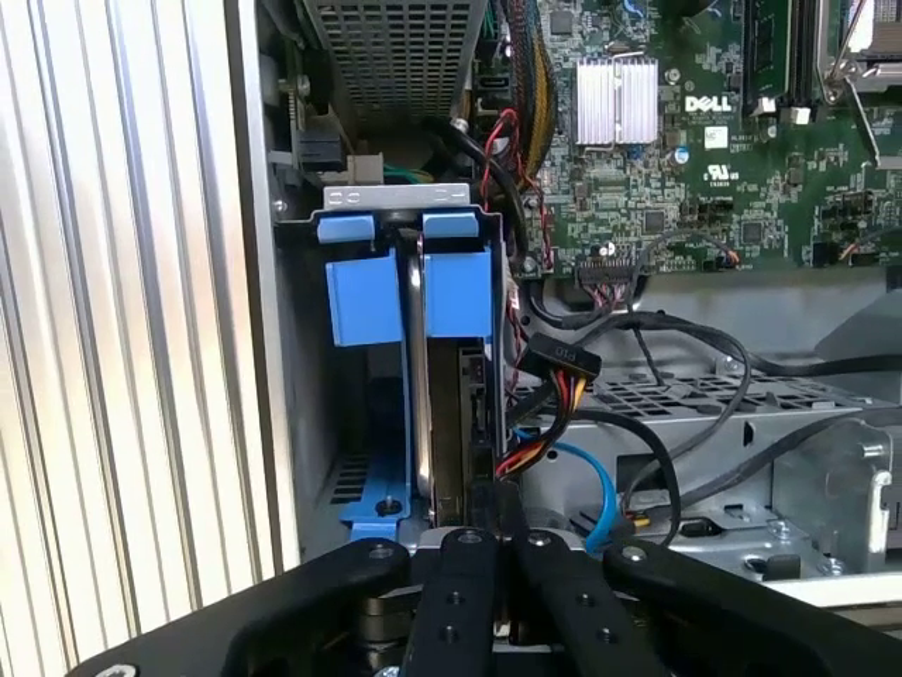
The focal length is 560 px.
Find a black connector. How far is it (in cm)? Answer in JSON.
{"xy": [546, 353], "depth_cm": 17.3}
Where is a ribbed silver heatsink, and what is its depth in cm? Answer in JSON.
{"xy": [615, 102], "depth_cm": 29.8}
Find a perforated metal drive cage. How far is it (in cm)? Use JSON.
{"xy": [402, 55], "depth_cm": 19.8}
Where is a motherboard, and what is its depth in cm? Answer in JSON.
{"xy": [784, 184], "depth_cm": 31.7}
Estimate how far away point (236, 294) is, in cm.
33.3
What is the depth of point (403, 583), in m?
0.110
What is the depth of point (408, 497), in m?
0.215
